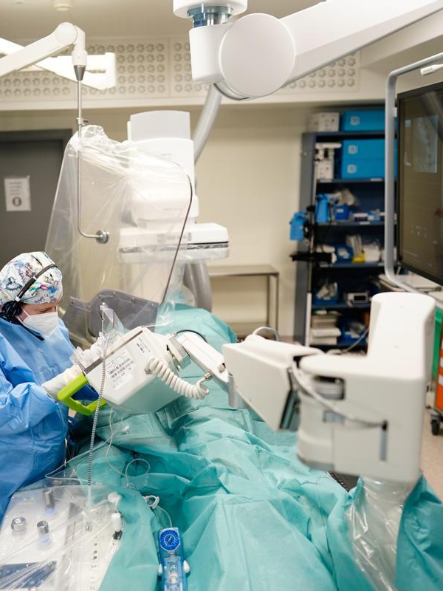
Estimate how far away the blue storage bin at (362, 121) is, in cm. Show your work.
Endpoints: (341, 120), (384, 120)
Real size: about 35.1 cm
Apparent size = 384 - 341 = 43 px
Focal length: about 610 px
Depth = focal length * real size / apparent size = 610 * 35.1 / 43 = 497.9 cm
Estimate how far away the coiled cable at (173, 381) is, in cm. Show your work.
Endpoints: (145, 367), (208, 393)
Real size: about 16.8 cm
Apparent size = sqrt((208 - 145)^2 + (393 - 367)^2) = 68 px
Depth = focal length * real size / apparent size = 610 * 16.8 / 68 = 150.7 cm
